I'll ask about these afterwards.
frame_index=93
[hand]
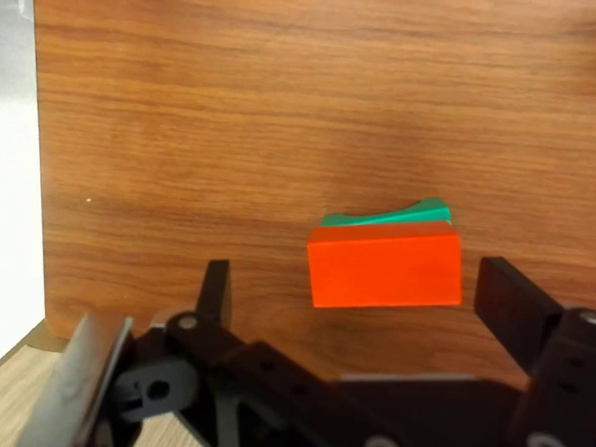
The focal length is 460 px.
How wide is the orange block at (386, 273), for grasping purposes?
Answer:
~3.6cm.
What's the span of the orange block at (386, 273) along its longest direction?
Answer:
~6.2cm.
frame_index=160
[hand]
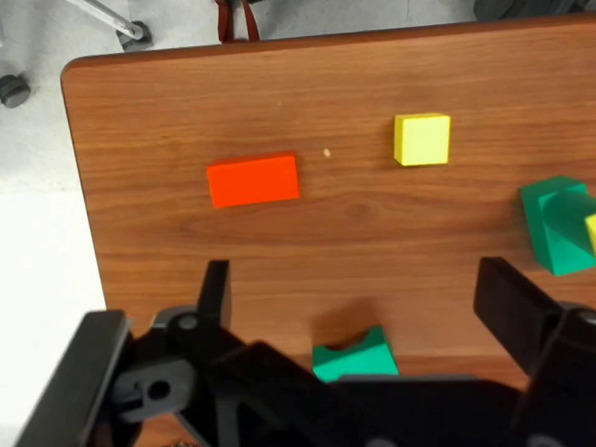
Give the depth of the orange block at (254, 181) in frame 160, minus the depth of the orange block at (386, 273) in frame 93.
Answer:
10.9cm.
